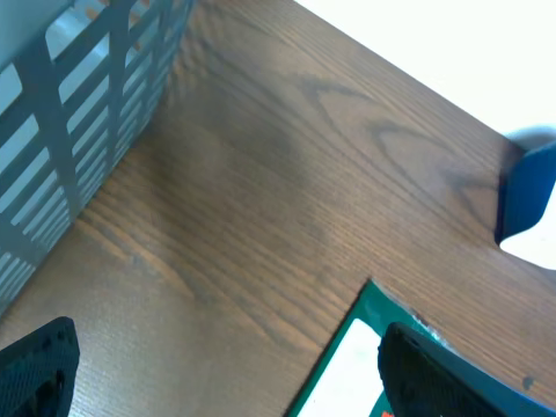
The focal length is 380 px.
Which way is the green packet located at (343, 387), left or right of the gripper jaws?
Answer: right
In the direction the gripper is pointing, how far off is the green packet located at (343, 387)? Answer in centimeters.
Answer: 15.2 cm
From the wrist camera's point of view, how high or low is the green packet located at (343, 387) relative to the gripper's aim? Answer in centimeters.
Answer: down: 20.8 cm
